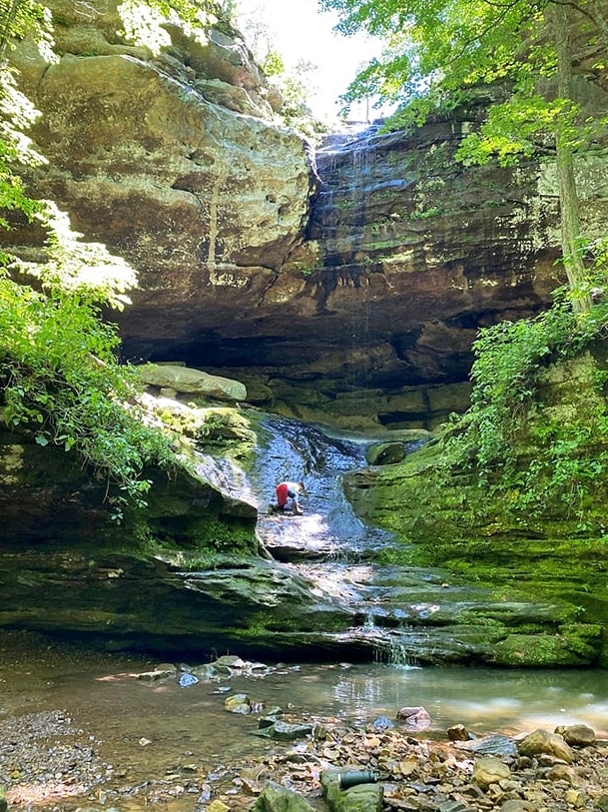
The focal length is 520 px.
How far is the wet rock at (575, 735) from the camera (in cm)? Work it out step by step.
Opposite edges: (555, 732), (593, 729)
Real span ≈ 26.8 cm
Span in pixels = √((593 − 555)² + (732 − 729)²) = 38 px
Depth = focal length × real span / span in pixels = 520 × 26.8 / 38 = 366.7 cm
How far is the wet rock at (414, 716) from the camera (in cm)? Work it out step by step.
Opposite edges: (396, 718), (430, 717)
Real span ≈ 28.4 cm
Span in pixels = √((430 − 396)² + (718 − 717)²) = 34 px
Depth = focal length × real span / span in pixels = 520 × 28.4 / 34 = 434.4 cm
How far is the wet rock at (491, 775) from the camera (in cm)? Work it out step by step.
Opposite edges: (472, 773), (511, 773)
Real span ≈ 22.2 cm
Span in pixels = 511 − 472 = 39 px
Depth = focal length × real span / span in pixels = 520 × 22.2 / 39 = 296.0 cm
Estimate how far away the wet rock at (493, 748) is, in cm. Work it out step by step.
Opposite edges: (464, 743), (517, 750)
Real span ≈ 36.3 cm
Span in pixels = √((517 − 464)² + (750 − 743)²) = 53 px
Depth = focal length × real span / span in pixels = 520 × 36.3 / 53 = 356.2 cm
